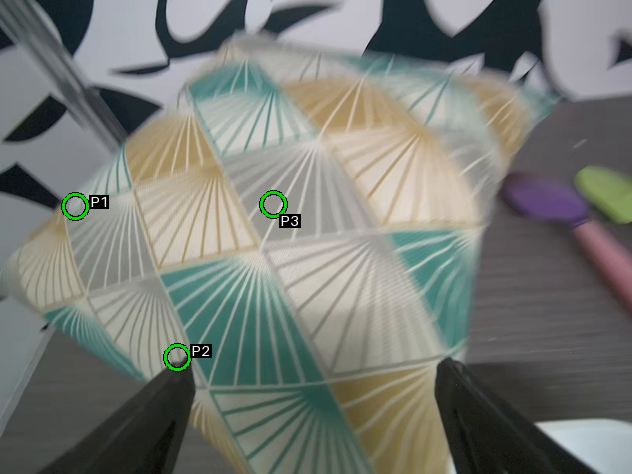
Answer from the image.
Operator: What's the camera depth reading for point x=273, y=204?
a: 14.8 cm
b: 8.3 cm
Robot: a
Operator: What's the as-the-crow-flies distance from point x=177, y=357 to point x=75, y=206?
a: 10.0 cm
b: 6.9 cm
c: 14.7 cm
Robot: c
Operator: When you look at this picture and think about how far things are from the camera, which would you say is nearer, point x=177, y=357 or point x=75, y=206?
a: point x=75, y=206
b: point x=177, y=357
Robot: b
